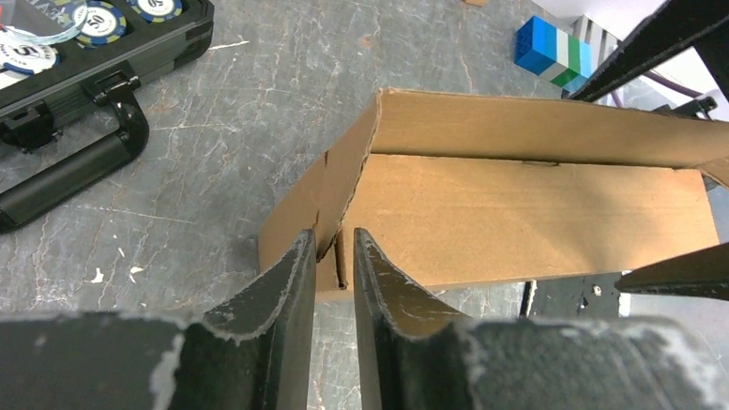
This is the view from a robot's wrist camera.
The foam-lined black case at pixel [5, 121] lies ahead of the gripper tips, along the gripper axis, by 114 millimetres.
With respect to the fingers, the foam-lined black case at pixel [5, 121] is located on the left.
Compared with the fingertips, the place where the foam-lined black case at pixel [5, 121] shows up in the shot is higher.
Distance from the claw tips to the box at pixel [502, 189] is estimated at 99 millimetres.
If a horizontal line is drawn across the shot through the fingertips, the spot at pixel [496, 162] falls above it.
